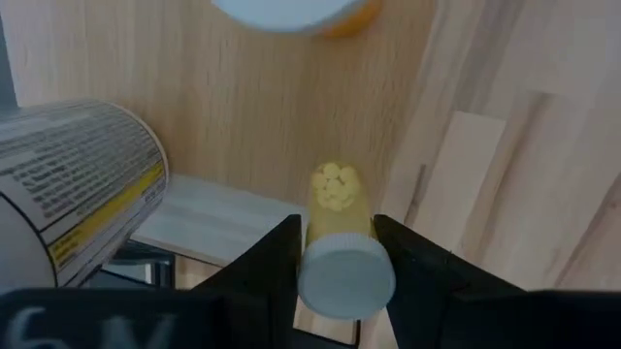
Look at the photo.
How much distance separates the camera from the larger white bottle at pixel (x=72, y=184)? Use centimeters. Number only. 9.8
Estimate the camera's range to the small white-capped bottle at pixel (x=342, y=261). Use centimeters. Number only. 7.8
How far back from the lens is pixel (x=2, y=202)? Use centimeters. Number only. 8.0
